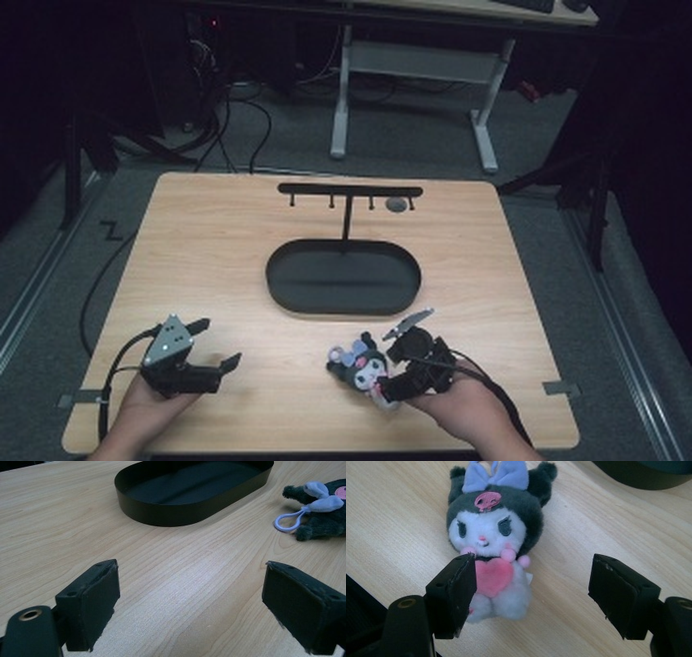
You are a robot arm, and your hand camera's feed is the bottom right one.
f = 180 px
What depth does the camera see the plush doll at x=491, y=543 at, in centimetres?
11.9
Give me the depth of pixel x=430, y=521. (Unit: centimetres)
16.2
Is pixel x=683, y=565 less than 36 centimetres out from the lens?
Yep
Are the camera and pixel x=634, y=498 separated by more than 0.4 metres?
Nope
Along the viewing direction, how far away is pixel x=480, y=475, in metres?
0.127
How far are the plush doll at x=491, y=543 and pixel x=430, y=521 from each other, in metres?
0.079
